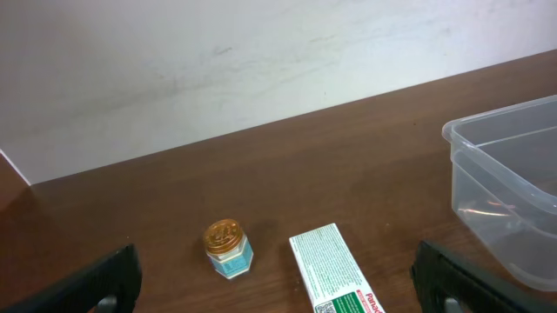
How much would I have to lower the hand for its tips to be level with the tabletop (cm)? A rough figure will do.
Approximately 17 cm.
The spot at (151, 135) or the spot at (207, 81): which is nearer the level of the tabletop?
The spot at (151, 135).
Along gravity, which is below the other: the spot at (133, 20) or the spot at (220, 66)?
The spot at (220, 66).
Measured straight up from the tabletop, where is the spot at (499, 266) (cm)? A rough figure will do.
Approximately 0 cm.
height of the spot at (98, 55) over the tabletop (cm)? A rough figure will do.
Approximately 22 cm.
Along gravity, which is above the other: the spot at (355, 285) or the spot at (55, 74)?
The spot at (55, 74).
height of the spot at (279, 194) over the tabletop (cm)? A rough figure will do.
Approximately 0 cm.
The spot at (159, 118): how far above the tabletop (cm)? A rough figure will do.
Approximately 8 cm.
